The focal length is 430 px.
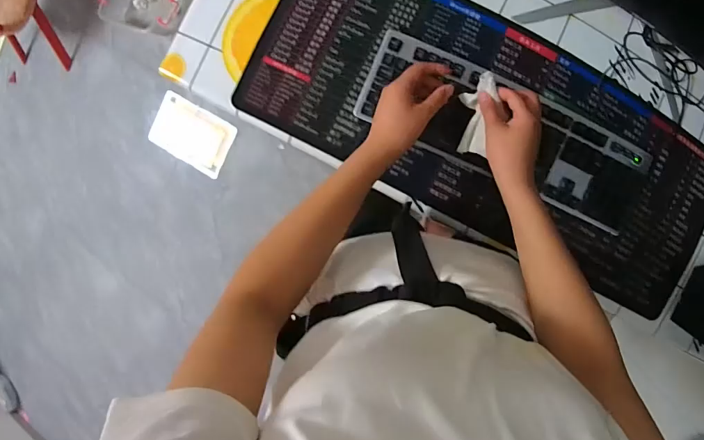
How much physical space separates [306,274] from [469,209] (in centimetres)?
28.0

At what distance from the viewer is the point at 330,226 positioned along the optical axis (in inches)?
16.22

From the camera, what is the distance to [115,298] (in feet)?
5.68

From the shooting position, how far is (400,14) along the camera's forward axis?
0.55 m

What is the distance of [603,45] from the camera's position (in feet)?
1.65

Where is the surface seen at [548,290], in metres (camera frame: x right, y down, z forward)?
(0.180, 0.068, 0.365)

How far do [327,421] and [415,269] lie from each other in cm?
21.0

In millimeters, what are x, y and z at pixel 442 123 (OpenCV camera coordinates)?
(121, -128, 555)

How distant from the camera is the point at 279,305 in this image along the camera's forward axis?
0.37m

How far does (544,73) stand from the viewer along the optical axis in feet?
1.73

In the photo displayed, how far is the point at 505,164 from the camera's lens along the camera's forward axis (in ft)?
1.35

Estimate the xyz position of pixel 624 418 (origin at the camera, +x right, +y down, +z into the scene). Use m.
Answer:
(0.212, 0.164, 0.266)

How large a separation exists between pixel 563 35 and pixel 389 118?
1.026 ft

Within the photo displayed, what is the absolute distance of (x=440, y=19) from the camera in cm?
54.6

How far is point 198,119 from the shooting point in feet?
12.83
